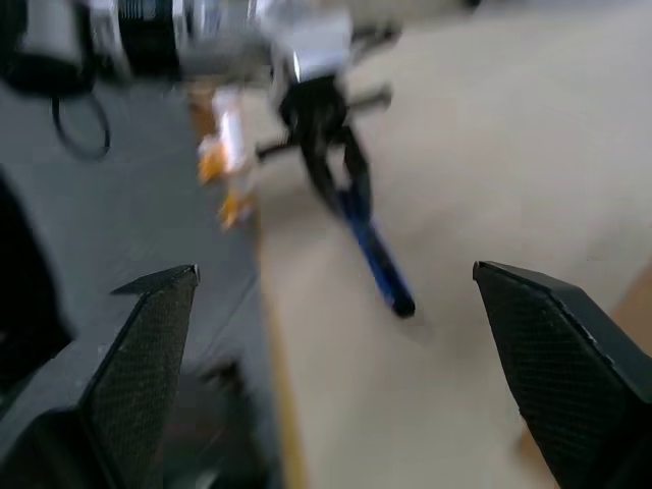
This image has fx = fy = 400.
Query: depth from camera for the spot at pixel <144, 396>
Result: 6.9 centimetres
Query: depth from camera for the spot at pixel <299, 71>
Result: 25.2 centimetres
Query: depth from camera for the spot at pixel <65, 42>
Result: 26.3 centimetres
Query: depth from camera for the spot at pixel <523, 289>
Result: 8.0 centimetres
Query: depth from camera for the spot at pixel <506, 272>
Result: 8.8 centimetres
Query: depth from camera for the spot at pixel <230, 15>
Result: 26.5 centimetres
